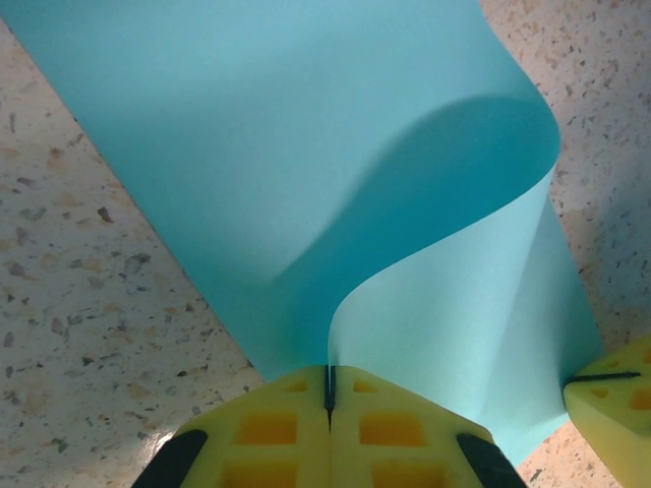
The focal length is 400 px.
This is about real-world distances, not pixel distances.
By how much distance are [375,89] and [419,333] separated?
0.067 metres

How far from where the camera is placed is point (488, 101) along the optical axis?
4.24 inches

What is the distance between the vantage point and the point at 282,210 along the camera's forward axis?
9.5 centimetres

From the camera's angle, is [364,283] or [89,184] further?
[364,283]

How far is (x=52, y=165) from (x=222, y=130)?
3.5 centimetres

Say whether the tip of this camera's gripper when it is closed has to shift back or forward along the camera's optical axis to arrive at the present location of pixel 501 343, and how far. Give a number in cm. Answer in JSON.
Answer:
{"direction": "forward", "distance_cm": 2.9}

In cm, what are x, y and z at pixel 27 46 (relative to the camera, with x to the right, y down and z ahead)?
(-5.7, -3.8, 7.5)

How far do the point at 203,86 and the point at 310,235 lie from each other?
41 millimetres

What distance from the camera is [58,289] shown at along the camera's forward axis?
83 millimetres

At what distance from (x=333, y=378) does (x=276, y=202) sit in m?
0.042

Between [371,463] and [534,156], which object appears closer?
[371,463]

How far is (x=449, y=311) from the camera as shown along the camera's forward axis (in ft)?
0.373

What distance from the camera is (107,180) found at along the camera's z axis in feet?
0.271

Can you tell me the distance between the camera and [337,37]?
93mm

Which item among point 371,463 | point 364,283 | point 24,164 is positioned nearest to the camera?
point 371,463

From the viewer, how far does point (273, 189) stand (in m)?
0.094

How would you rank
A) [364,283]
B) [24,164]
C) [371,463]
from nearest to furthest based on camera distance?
[371,463] < [24,164] < [364,283]

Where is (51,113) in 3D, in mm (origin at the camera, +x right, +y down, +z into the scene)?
(-54, -26, 78)

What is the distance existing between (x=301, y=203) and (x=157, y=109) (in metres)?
0.038

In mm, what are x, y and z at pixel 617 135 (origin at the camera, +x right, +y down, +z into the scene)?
(92, -34, 124)

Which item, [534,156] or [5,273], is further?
[534,156]

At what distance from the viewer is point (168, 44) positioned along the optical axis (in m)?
0.082

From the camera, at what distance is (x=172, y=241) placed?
8.9cm

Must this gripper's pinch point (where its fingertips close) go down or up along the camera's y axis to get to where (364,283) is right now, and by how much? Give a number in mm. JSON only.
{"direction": "up", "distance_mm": 24}

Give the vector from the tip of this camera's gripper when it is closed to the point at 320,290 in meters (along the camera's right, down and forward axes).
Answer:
(-0.002, -0.022, 0.009)

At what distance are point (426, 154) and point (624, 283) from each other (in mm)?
90

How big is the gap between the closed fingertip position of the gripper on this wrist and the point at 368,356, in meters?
0.018
